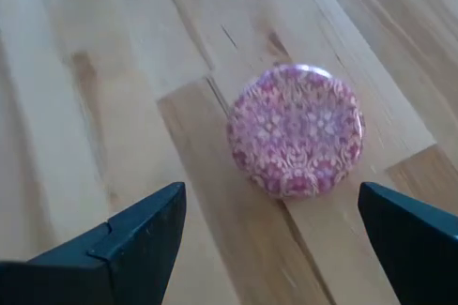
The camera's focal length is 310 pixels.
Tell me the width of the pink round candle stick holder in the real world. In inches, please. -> A grasp on the pink round candle stick holder requires a jaw opening of about 2.3 inches.
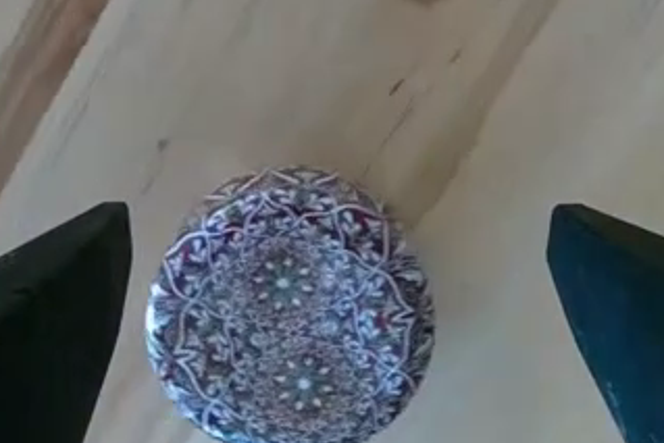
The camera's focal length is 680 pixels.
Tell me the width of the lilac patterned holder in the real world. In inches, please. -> A grasp on the lilac patterned holder requires a jaw opening of about 2.4 inches.
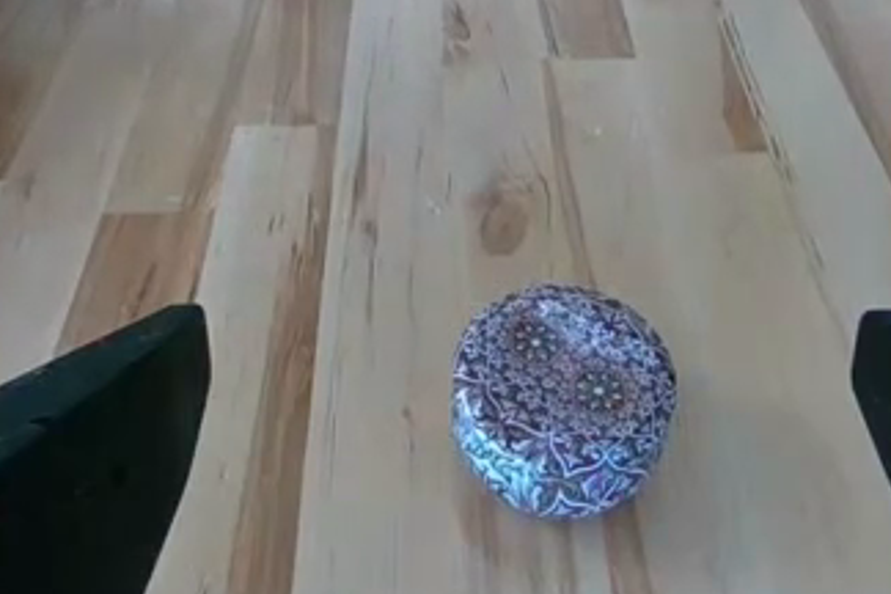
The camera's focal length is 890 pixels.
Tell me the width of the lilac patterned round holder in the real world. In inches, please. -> A grasp on the lilac patterned round holder requires a jaw opening of about 2.4 inches.
